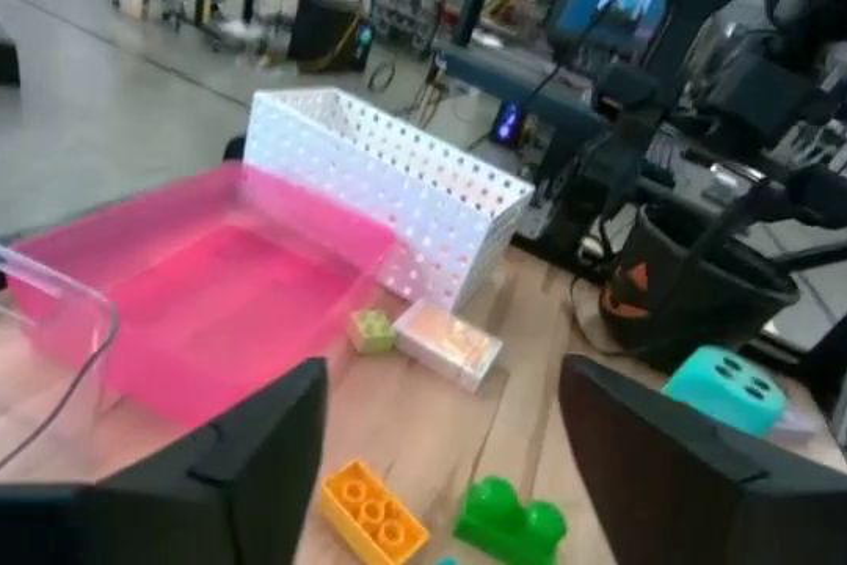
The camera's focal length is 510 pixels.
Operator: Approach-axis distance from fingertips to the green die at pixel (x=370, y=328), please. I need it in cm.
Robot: 29.8 centimetres in the pointing direction.
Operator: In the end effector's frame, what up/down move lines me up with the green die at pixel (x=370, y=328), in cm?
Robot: In the gripper's own frame, the vertical correction needed to align with the green die at pixel (x=370, y=328) is 12.5 centimetres down.
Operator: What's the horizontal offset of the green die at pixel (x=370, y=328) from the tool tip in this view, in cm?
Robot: 3.7 centimetres to the left to line up with the green die at pixel (x=370, y=328).
